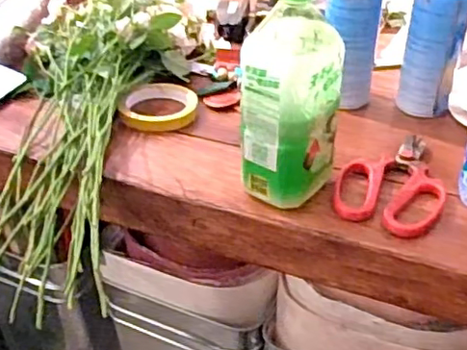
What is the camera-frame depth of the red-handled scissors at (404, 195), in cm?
62.0
